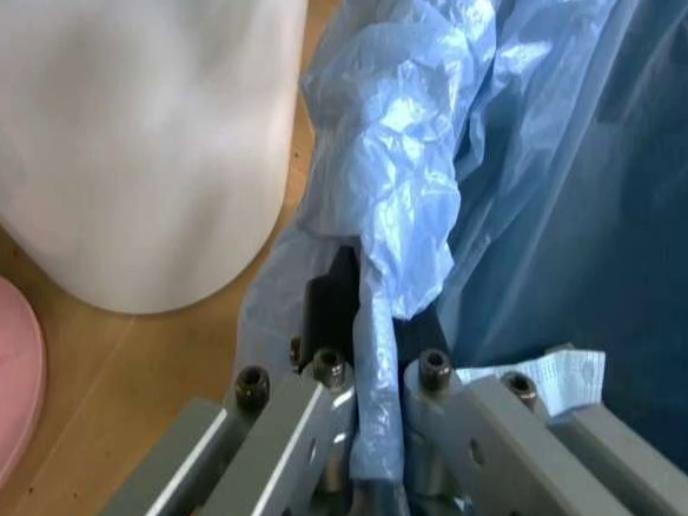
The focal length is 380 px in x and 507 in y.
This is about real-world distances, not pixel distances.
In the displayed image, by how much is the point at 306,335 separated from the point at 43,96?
21.2 cm

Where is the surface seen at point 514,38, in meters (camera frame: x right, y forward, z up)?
(0.066, 0.153, 0.064)

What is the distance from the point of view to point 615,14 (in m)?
0.161

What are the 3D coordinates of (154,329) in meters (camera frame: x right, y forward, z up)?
(-0.222, 0.437, -0.063)

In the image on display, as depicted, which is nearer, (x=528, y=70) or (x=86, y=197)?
(x=528, y=70)

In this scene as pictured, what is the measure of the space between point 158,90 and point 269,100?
98mm

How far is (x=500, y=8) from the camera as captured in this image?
0.149m

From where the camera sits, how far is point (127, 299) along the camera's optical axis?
1.323 feet

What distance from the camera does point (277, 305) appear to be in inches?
5.57

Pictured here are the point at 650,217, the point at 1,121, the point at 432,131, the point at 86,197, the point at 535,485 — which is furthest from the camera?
the point at 86,197

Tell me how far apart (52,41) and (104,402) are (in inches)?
12.21

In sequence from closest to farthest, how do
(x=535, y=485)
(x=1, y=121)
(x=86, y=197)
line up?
(x=535, y=485), (x=1, y=121), (x=86, y=197)

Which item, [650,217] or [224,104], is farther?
[224,104]

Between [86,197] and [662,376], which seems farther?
[86,197]

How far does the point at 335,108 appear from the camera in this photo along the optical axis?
12.3 cm

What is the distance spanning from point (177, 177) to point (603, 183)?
0.908 feet

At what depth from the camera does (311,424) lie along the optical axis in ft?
0.260

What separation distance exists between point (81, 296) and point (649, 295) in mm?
494

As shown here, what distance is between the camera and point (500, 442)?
2.82 inches

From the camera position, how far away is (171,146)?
26.9 centimetres

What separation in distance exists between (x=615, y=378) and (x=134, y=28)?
0.303 meters

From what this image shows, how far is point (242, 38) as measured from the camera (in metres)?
0.248

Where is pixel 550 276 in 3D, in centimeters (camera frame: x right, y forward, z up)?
(11.5, 21.7, -0.8)
